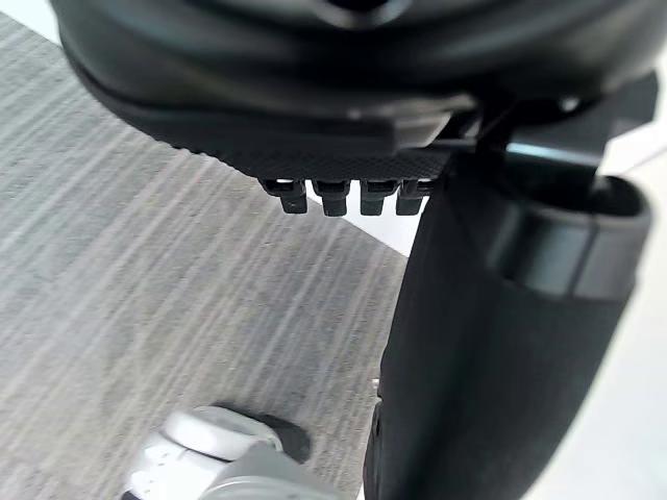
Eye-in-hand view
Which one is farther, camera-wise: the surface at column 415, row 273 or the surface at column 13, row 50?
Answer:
surface at column 13, row 50
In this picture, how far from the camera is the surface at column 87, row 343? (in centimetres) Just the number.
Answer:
52.1
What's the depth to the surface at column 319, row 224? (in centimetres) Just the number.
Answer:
73.5
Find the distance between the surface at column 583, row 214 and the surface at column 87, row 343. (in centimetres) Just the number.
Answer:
68.1
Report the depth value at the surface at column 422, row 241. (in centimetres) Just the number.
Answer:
6.3
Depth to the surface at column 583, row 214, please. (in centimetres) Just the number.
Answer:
4.3
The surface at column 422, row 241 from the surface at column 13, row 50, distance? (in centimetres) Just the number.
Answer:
101.2
